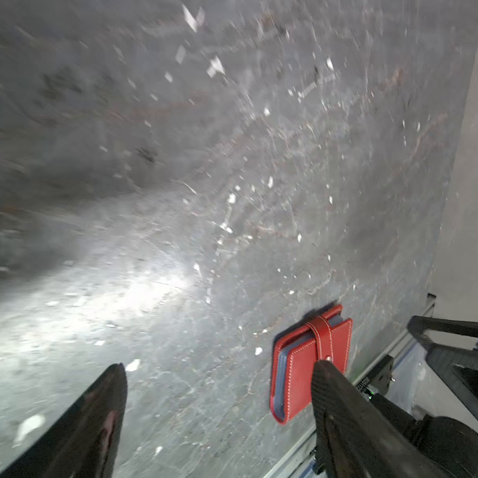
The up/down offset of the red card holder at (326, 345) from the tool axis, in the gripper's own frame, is 0.13 m down.
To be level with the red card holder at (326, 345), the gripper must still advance 0.12 m.
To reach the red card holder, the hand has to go right.
